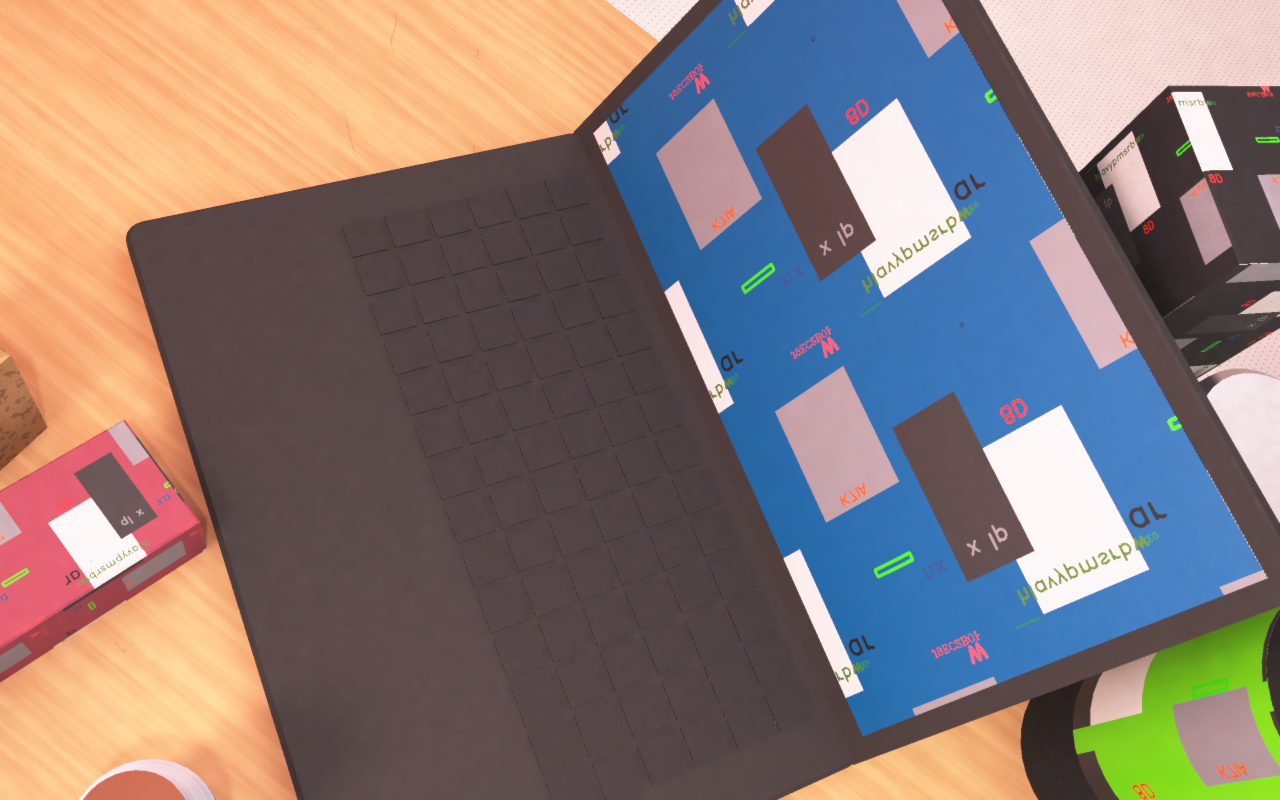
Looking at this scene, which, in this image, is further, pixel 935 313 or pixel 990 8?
pixel 990 8

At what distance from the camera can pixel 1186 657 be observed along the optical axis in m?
0.43

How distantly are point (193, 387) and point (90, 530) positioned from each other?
76 millimetres

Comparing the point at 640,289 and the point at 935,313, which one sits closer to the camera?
the point at 935,313

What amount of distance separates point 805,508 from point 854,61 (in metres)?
0.18

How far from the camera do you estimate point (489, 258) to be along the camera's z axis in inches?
21.10

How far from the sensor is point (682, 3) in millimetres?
1836

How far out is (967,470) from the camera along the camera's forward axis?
1.455 ft

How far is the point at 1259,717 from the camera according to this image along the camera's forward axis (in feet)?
1.28

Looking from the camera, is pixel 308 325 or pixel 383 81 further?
pixel 383 81

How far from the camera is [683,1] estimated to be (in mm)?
1838

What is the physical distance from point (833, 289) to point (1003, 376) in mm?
79

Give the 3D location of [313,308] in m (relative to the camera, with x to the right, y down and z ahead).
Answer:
(-0.136, -0.038, 0.506)

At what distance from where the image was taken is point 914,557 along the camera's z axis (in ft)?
1.51

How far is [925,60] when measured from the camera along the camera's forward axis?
0.44 metres

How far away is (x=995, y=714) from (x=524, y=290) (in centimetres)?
27.5

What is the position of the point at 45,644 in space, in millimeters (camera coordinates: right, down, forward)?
(-211, 87, 432)
